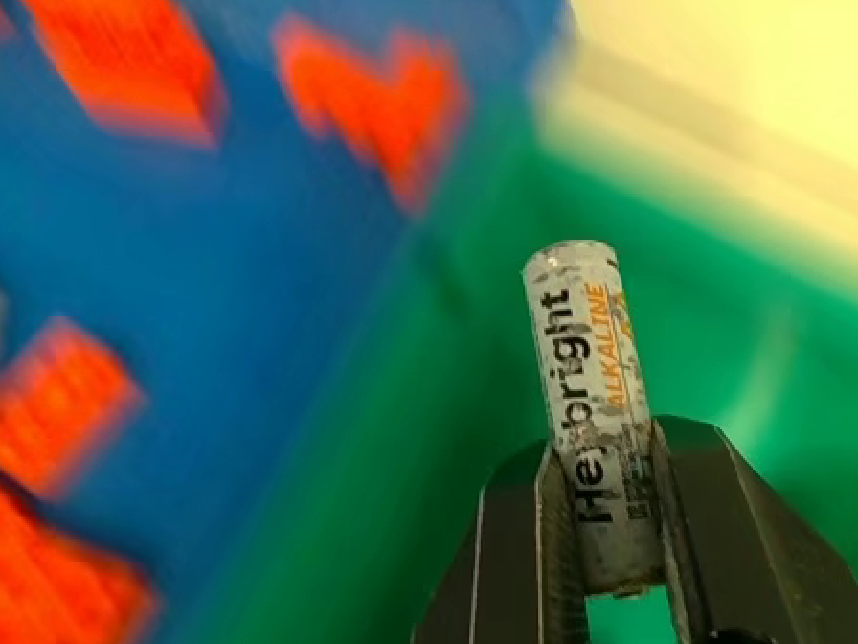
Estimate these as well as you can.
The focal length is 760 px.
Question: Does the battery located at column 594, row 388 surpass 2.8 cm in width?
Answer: No.

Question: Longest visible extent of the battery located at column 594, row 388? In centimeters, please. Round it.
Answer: 5 cm.

